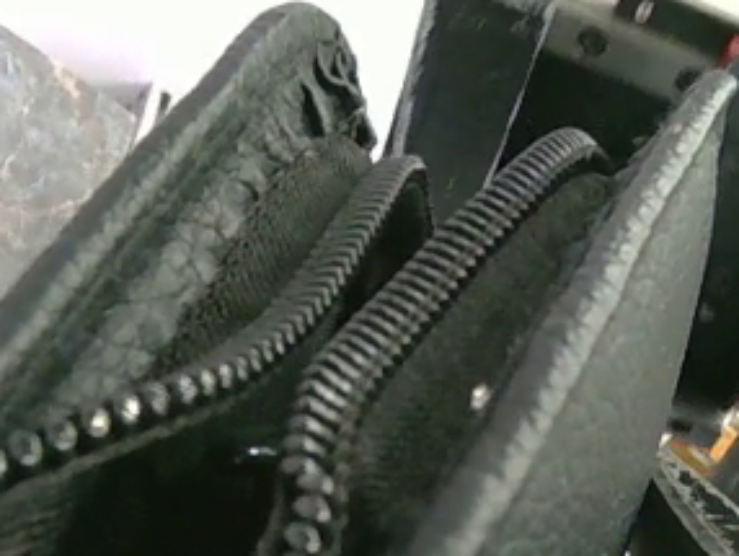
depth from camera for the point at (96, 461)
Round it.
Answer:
Estimated at 7 centimeters.
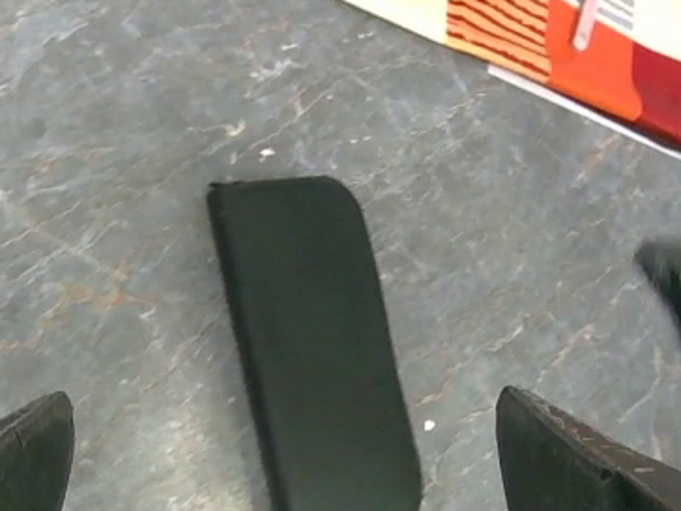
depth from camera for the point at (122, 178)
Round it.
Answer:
Estimated at 42 centimeters.
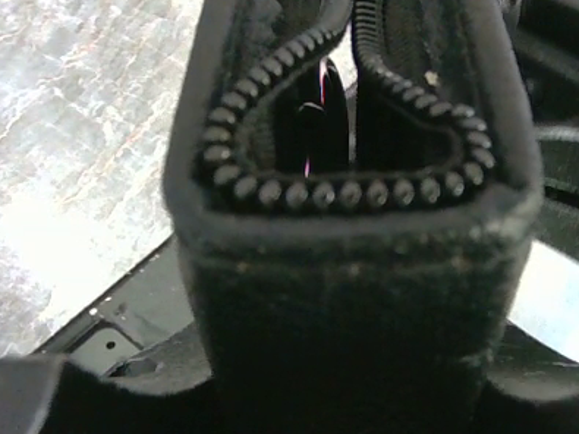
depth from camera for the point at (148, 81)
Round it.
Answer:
Estimated at 38 centimeters.
